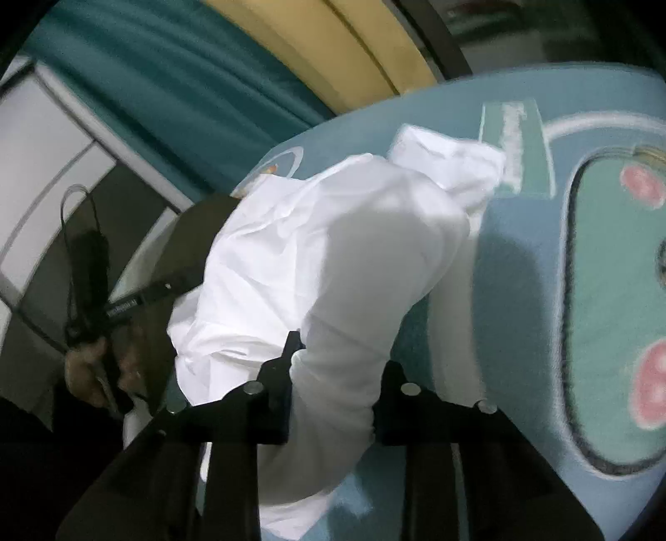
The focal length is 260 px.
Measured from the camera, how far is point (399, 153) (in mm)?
208

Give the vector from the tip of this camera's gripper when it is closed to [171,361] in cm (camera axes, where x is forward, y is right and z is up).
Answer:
(17.3, -23.2, -8.4)

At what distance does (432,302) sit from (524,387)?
0.225ft

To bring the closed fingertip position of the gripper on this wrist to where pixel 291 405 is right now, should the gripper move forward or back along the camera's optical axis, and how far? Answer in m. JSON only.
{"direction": "back", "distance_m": 0.052}

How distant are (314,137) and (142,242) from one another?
1.871 ft

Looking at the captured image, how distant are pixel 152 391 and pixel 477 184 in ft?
1.478

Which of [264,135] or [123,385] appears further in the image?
[264,135]

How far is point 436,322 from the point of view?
0.407 feet

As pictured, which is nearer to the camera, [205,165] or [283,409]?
[283,409]

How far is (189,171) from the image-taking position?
66.3 centimetres

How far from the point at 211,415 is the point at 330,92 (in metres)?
0.570

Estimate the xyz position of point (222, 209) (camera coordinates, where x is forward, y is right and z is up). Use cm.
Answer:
(39.0, -18.2, 11.4)

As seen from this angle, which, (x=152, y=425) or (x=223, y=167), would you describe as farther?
(x=223, y=167)

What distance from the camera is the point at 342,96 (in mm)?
428

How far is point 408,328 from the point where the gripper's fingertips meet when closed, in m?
0.042

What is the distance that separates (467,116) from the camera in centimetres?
20.1

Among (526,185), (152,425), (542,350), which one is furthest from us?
(526,185)

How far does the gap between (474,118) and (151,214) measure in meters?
0.816

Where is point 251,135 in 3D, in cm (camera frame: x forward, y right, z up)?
(60.9, -22.2, 39.4)

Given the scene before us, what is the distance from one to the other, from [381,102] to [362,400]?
47.4cm

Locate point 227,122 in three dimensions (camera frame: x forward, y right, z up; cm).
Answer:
(56.3, -28.1, 41.9)

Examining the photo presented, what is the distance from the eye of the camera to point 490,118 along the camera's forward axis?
0.177m

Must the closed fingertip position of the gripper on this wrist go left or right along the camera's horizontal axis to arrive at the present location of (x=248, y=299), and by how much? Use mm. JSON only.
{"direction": "left", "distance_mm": 47}

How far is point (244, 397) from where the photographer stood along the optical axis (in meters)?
0.071

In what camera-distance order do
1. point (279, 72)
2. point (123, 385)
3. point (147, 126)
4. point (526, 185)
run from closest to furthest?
point (526, 185), point (123, 385), point (279, 72), point (147, 126)

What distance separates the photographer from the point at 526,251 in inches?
4.18

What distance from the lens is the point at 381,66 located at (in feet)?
1.108
